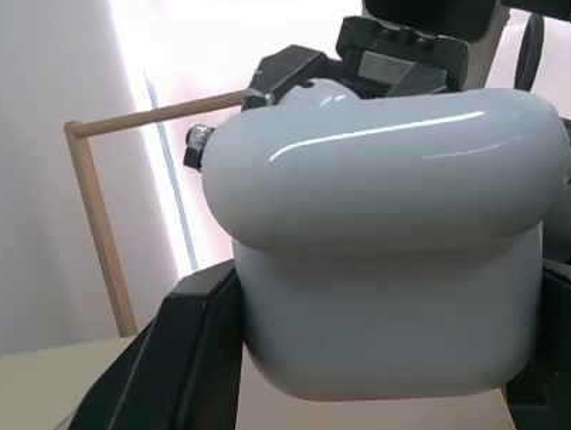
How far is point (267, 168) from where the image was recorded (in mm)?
75

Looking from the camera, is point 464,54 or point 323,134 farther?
point 464,54

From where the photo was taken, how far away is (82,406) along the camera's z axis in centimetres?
6.5

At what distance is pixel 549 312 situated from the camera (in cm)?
8.3

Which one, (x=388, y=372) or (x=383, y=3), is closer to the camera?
(x=388, y=372)

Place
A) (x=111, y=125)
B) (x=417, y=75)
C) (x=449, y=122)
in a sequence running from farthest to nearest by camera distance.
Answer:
(x=111, y=125)
(x=417, y=75)
(x=449, y=122)

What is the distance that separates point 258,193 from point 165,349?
2.3cm

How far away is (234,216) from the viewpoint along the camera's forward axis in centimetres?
7.9

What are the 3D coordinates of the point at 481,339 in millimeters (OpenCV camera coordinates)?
(30, 19, 83)

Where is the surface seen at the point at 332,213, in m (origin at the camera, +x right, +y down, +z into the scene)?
(0.006, 0.000, 0.075)

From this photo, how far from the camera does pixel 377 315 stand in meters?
0.09

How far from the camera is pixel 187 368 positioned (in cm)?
6.8

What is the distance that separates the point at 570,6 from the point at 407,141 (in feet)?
0.39

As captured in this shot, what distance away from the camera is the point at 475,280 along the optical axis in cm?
8.2

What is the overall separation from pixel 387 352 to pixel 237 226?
1.25 inches

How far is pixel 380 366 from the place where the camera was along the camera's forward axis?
0.09 m

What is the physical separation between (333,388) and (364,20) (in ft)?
0.38

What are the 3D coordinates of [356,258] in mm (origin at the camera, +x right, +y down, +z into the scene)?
(11, 7, 85)

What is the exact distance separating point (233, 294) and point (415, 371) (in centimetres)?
3.2

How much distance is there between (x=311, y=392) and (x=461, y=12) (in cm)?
11.2

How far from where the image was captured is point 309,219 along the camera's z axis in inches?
3.00

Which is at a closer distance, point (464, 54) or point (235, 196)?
point (235, 196)

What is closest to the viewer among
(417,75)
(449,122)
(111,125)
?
(449,122)
